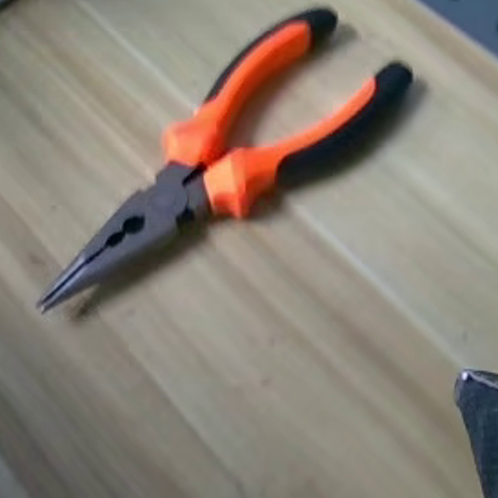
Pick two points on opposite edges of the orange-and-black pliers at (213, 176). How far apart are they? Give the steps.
Actual span ≈ 4.5 cm
Endpoints: (167, 131), (250, 213)
Span in pixels = √((250 - 167)² + (213 - 131)²) = 117 px
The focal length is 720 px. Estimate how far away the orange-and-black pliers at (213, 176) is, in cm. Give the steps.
Depth = focal length × actual span / span in pixels = 720 × 4.5 / 117 = 27.7 cm
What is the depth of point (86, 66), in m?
0.304
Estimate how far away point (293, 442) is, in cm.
23.5
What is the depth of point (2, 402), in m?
0.257
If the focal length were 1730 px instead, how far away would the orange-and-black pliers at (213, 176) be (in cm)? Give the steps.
Depth = focal length × actual span / span in pixels = 1730 × 4.5 / 117 = 66.5 cm
